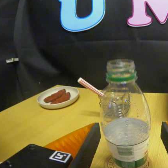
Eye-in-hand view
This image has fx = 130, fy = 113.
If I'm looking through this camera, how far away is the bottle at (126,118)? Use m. roughly 0.11 metres
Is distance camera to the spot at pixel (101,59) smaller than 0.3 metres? no
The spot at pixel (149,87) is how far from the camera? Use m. roughly 0.53 metres
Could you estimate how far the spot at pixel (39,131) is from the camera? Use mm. roughly 359 millimetres
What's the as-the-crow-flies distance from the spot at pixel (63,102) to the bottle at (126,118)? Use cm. roughly 39 centimetres
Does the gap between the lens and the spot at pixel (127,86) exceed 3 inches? yes
